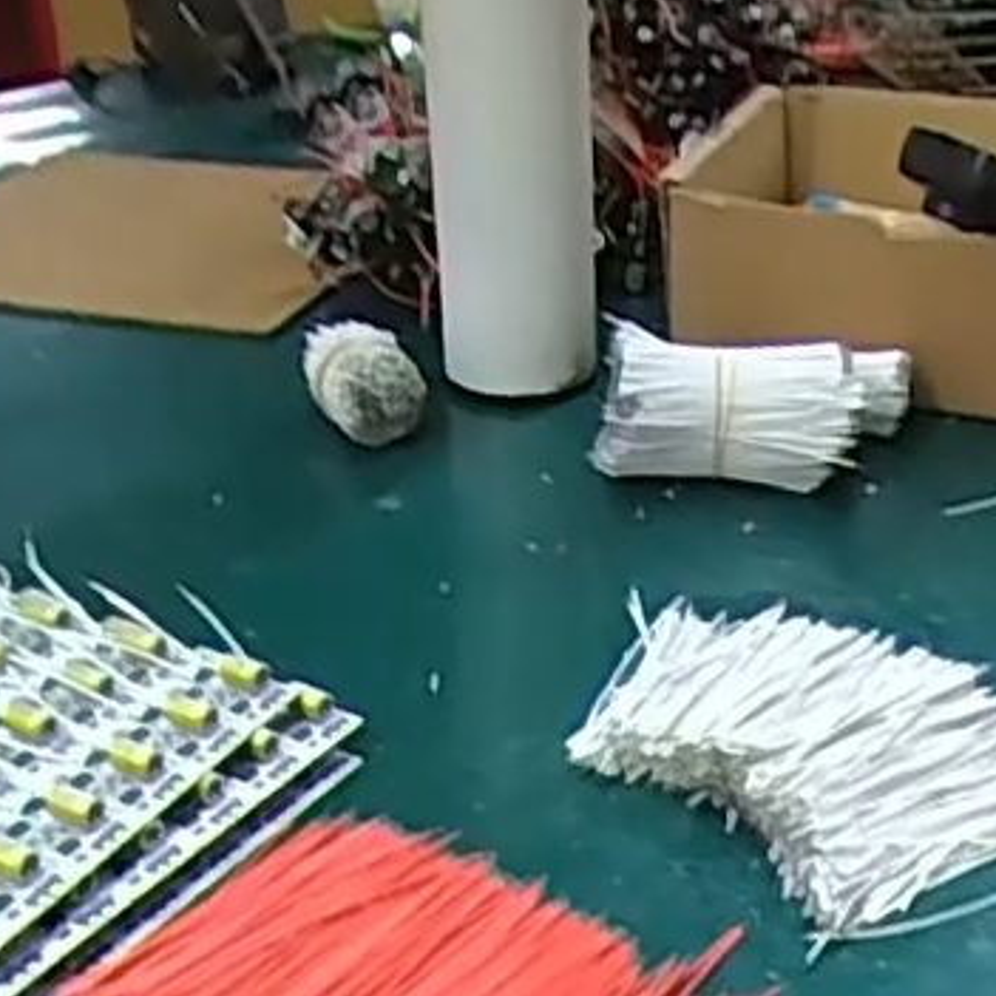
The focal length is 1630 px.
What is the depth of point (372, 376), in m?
0.634
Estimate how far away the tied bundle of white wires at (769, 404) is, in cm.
61.6
